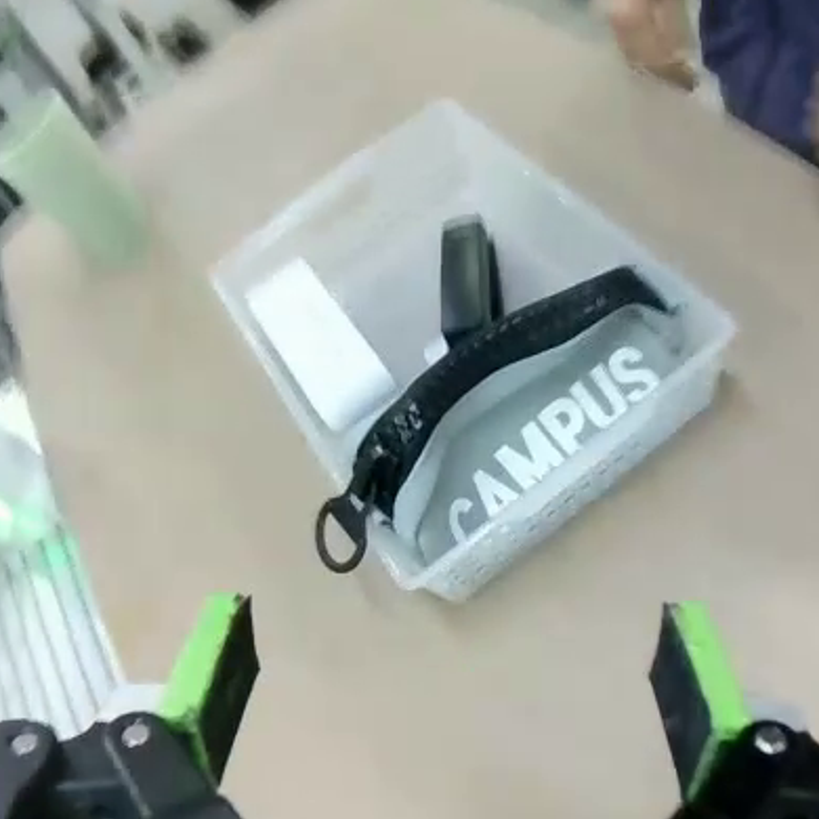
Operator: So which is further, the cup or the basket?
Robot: the cup
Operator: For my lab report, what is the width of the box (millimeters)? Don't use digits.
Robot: forty-seven millimetres
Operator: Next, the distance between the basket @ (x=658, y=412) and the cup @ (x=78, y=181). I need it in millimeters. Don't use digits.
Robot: five hundred fifty millimetres
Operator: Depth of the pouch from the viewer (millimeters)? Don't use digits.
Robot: four hundred five millimetres
